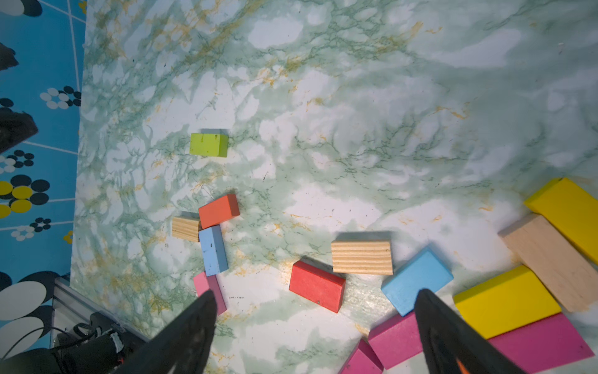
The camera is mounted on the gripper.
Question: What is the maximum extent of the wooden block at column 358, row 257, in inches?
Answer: roughly 2.2 inches

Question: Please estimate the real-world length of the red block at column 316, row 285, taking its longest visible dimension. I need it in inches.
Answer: roughly 2.3 inches

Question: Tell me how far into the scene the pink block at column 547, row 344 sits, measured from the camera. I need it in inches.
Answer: roughly 5.9 inches

